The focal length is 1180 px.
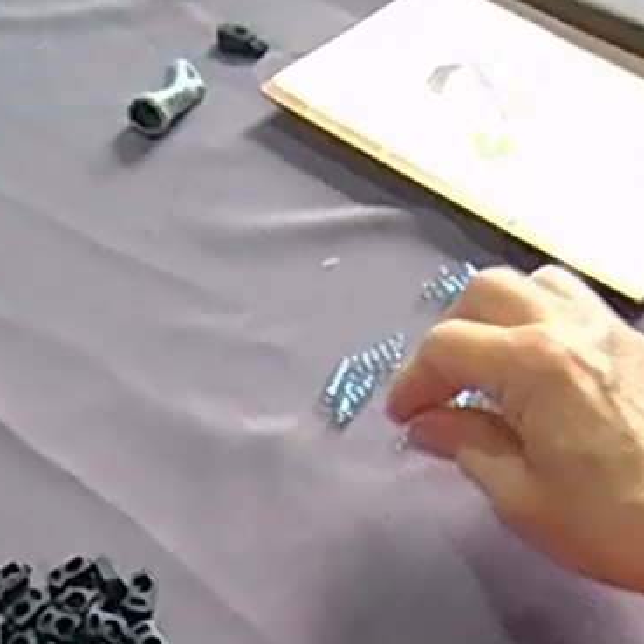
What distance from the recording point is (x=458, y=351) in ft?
1.161

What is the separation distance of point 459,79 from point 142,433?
0.792ft

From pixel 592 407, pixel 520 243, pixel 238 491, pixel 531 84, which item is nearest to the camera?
pixel 592 407

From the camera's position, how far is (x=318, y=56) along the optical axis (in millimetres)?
571

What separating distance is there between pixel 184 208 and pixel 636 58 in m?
0.231

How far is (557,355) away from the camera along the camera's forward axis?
12.97 inches

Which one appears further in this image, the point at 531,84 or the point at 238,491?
the point at 531,84

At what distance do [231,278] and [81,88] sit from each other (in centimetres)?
16.0

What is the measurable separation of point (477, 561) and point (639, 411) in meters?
0.088

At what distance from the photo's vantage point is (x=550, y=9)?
59.0 centimetres

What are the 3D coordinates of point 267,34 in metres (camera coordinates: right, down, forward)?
(-0.029, -0.154, 0.625)

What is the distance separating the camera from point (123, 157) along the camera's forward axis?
54.6 cm

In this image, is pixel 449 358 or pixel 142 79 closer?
pixel 449 358

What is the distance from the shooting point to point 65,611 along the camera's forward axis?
379 millimetres

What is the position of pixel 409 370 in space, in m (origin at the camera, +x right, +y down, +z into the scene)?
(0.028, 0.015, 0.374)

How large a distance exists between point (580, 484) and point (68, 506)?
0.599 feet

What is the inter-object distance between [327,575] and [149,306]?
0.478ft

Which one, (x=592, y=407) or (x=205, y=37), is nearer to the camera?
(x=592, y=407)

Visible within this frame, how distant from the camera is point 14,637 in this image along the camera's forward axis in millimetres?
374

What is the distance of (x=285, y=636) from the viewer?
1.232 feet

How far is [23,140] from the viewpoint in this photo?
1.821ft

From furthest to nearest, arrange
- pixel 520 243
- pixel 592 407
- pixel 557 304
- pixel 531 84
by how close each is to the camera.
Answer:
pixel 531 84, pixel 520 243, pixel 557 304, pixel 592 407

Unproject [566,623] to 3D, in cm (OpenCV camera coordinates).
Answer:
(7.6, 9.4, 36.9)
